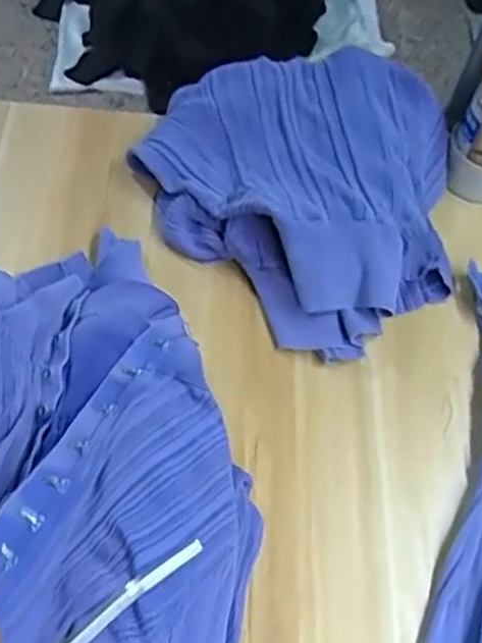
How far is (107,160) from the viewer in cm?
72.8

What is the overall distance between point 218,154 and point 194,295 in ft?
0.463

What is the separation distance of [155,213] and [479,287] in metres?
0.324

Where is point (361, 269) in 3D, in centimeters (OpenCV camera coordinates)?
(10.7, -4.5, 62.0)

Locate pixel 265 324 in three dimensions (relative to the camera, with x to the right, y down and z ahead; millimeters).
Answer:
(23, 3, 651)

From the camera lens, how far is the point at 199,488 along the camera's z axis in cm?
49.0

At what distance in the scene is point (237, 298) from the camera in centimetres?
65.5

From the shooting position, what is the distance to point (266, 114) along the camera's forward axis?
68.6cm

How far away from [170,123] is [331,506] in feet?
1.330

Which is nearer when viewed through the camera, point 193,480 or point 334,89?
point 193,480

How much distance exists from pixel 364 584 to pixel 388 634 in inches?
1.59

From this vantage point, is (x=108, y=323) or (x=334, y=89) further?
(x=334, y=89)

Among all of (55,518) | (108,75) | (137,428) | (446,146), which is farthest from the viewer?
(108,75)

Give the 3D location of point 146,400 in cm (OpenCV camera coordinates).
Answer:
(-7.2, 6.1, 52.0)

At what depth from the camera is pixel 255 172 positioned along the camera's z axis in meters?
0.669

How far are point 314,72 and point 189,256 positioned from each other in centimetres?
22.8

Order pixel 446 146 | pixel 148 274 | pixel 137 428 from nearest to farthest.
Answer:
pixel 137 428, pixel 148 274, pixel 446 146

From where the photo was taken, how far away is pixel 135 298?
0.598 meters

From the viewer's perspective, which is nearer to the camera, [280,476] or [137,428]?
[137,428]

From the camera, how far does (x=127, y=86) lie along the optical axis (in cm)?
178.4

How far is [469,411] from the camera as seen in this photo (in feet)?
2.004

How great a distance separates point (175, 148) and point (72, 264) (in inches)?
6.10

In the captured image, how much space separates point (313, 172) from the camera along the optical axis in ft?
2.156
